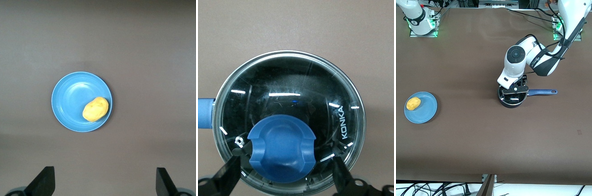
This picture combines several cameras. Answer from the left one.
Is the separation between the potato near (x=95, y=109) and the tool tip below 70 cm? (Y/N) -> Y
